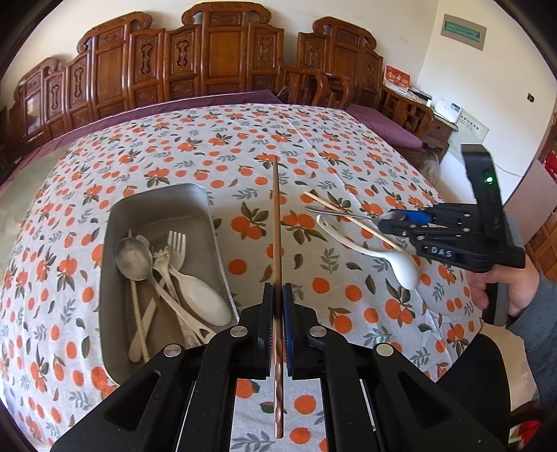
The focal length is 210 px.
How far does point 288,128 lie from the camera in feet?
1.613

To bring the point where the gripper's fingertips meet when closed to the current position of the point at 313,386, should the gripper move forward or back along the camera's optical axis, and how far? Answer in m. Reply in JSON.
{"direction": "forward", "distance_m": 0.034}

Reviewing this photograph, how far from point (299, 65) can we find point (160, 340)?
1.478 m

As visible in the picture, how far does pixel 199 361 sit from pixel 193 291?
0.462 ft

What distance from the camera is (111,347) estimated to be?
121 millimetres

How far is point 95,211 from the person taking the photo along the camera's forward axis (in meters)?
0.253

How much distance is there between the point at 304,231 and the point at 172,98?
1.212 m

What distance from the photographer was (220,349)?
0.207 feet

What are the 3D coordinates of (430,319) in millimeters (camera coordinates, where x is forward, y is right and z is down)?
(219, 205, 112)

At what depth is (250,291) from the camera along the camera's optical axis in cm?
22.0

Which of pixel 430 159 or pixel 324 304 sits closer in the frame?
pixel 324 304

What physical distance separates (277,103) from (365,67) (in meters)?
0.859

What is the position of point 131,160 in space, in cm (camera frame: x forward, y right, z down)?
(34.3, -30.2, -15.6)

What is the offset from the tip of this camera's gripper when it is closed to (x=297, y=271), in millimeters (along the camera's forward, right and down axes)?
(113, 23, 5)

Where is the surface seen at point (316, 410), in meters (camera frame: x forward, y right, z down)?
(0.149, 0.036, 0.162)

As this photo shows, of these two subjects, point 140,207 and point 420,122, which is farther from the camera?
point 420,122

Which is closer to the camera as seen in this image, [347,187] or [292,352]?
[292,352]

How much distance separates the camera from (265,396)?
0.154 metres

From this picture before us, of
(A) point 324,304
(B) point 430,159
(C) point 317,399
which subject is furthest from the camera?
(B) point 430,159

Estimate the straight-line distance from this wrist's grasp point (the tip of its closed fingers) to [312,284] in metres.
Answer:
0.114

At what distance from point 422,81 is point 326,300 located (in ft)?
7.291

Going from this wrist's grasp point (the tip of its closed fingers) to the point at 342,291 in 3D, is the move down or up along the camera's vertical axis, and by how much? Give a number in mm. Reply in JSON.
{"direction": "down", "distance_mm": 29}

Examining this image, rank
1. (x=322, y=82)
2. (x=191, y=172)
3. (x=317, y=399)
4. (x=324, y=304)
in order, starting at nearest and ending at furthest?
(x=317, y=399), (x=324, y=304), (x=191, y=172), (x=322, y=82)

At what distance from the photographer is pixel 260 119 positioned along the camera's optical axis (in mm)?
516

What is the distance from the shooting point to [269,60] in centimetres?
96.3

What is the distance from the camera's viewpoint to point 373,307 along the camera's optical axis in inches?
8.86
